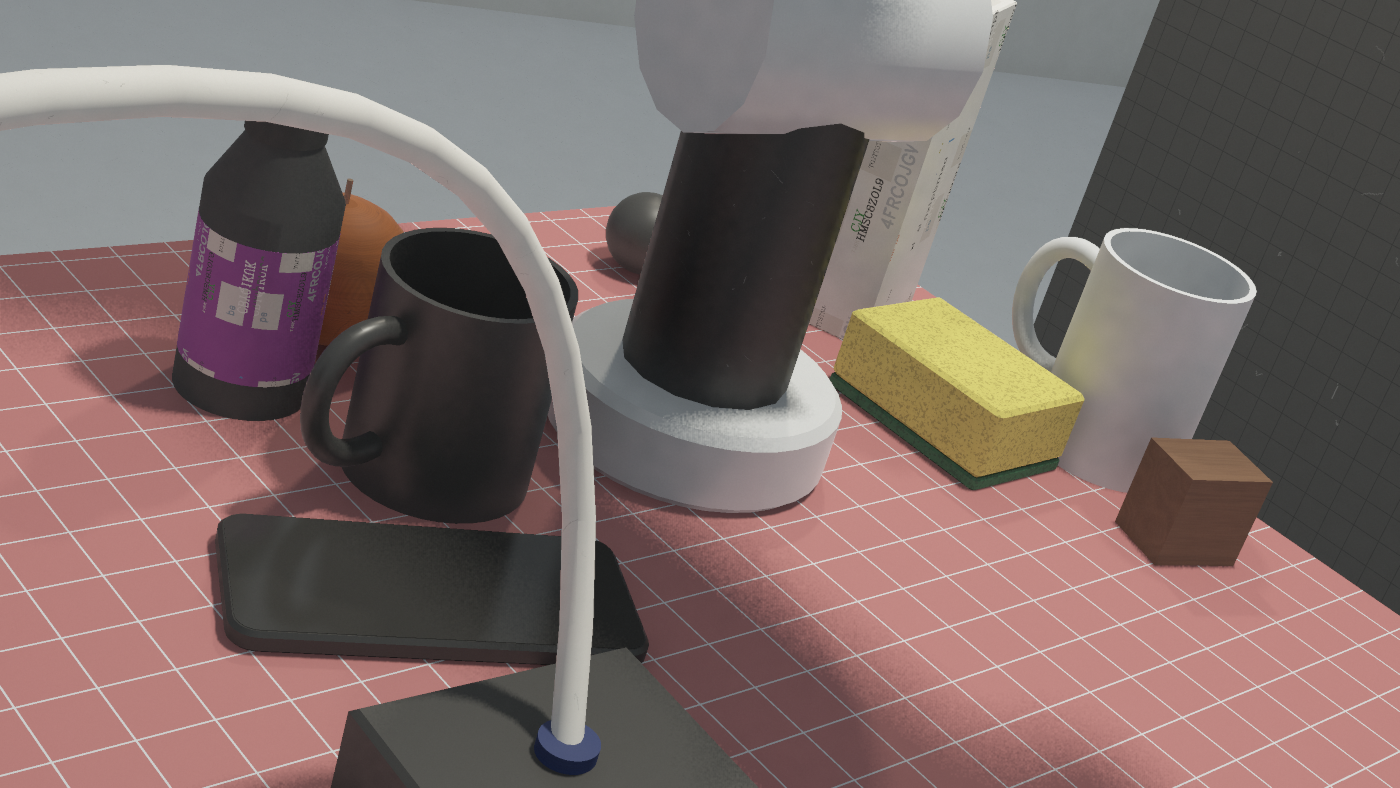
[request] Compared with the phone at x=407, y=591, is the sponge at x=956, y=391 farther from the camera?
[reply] Yep
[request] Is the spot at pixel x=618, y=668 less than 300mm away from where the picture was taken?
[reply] Nope
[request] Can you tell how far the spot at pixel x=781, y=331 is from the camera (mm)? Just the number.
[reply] 761
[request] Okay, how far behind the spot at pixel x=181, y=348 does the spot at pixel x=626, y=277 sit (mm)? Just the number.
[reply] 204
